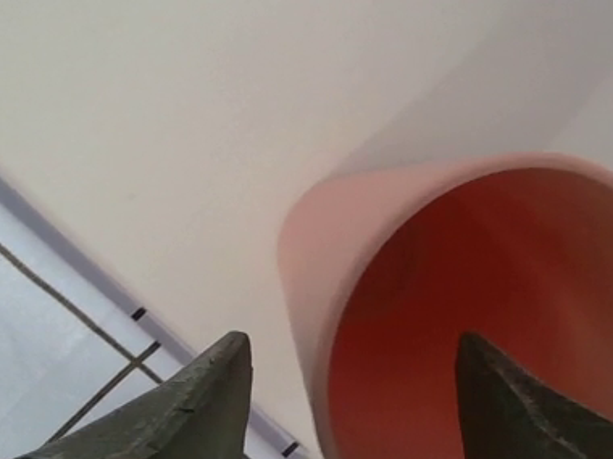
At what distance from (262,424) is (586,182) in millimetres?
172

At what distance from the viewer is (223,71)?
0.229 m

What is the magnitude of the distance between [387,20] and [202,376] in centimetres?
17.0

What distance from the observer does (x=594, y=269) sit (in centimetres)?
15.0

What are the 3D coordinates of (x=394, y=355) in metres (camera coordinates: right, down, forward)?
(0.032, 0.045, 0.222)

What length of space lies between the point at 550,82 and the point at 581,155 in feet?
0.113

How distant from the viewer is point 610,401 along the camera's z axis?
0.145 metres

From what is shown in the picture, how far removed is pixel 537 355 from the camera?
17.0 centimetres

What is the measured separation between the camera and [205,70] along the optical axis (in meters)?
0.227

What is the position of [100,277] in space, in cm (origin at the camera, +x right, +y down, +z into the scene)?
(-7.3, 1.8, 23.1)

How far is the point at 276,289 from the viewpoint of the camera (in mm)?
245

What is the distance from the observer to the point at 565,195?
0.458 feet

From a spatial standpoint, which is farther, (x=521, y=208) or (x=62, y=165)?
(x=62, y=165)

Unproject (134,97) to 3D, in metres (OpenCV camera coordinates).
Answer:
(-0.058, -0.045, 0.224)

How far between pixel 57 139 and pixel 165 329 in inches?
3.01

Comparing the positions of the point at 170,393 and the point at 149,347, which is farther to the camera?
the point at 149,347

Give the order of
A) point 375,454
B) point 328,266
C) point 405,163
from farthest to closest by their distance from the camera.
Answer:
point 405,163 → point 375,454 → point 328,266

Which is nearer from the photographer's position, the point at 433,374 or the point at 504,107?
the point at 433,374

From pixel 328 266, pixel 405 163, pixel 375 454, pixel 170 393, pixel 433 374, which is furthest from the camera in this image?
pixel 405 163

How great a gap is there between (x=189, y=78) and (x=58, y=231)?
70 millimetres

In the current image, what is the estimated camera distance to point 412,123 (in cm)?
24.6

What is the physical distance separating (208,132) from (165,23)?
39 mm

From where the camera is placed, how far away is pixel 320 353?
116mm
